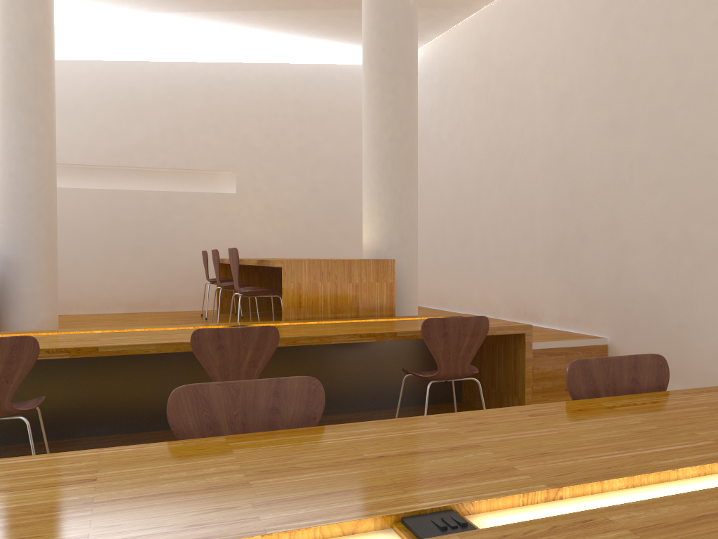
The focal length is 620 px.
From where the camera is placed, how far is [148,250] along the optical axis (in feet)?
23.2

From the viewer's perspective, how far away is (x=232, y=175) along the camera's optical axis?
24.9ft

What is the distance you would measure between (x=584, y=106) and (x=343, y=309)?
264 cm

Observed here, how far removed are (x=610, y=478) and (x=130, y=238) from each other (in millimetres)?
6651

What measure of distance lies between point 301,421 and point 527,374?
2.32 meters

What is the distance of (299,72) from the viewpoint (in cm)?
763

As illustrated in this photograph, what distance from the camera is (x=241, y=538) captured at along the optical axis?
881 millimetres

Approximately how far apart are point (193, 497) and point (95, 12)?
271 inches

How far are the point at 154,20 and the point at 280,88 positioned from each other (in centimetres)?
158

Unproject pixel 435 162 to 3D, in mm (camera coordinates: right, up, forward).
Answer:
(907, 1275, 7415)

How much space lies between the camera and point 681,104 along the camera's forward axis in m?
4.11

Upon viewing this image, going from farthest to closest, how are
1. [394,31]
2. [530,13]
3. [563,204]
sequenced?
1. [530,13]
2. [563,204]
3. [394,31]

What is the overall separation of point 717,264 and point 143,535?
3938 mm

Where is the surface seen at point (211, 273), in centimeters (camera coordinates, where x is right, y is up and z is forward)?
(-174, -5, 731)

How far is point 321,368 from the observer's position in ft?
12.9

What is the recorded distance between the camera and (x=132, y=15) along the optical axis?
670cm

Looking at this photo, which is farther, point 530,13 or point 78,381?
point 530,13

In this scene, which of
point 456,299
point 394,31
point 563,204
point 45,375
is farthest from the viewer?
point 456,299

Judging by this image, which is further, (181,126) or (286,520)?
(181,126)

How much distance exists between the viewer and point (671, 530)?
90cm

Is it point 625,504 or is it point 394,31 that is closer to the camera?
point 625,504

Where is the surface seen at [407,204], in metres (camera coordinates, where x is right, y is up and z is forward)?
(0.36, 0.48, 4.64)

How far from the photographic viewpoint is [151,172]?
7267mm
